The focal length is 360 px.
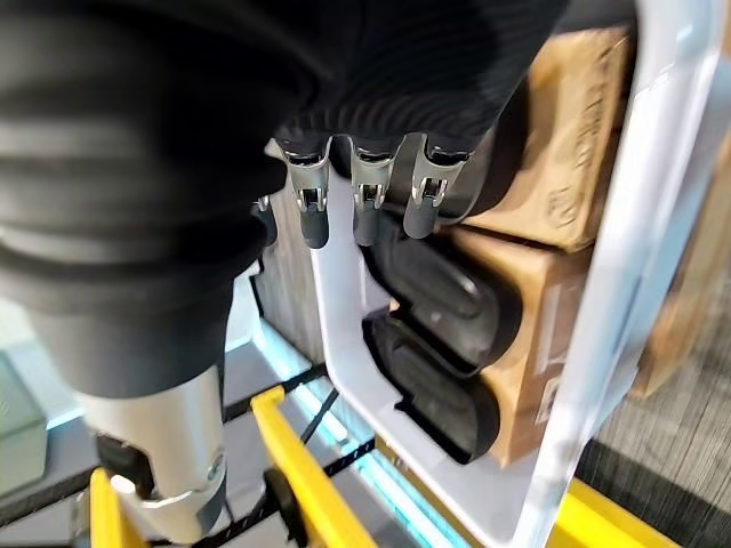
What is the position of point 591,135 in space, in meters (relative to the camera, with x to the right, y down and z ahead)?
(0.158, -0.102, 0.235)

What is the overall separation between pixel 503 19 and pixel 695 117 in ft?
0.579

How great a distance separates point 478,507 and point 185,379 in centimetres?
45.7

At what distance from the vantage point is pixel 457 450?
45.2 centimetres

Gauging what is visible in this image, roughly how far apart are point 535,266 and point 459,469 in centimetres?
28.3

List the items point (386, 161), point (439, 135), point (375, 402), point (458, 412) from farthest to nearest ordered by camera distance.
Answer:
point (375, 402) → point (458, 412) → point (386, 161) → point (439, 135)

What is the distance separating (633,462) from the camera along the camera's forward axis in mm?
598

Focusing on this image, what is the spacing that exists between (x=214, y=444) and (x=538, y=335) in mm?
331

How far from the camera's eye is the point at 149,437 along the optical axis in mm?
66

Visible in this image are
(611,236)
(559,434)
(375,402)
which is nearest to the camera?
(611,236)

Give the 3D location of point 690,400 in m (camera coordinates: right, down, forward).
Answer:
(0.478, 0.152, 0.501)

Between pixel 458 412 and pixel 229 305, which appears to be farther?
pixel 458 412

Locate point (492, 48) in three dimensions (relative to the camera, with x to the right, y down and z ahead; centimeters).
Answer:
(2.6, -4.4, 6.6)

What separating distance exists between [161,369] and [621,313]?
24.3 cm

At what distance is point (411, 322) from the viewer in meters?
0.456

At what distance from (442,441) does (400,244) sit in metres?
0.260

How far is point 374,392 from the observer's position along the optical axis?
566mm

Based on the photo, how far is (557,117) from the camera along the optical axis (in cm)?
24.6

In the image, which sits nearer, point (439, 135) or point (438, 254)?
point (439, 135)

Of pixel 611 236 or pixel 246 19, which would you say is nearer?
pixel 246 19

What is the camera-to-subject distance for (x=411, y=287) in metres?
0.430

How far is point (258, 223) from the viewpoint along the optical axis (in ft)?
0.221

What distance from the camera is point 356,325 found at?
0.593m
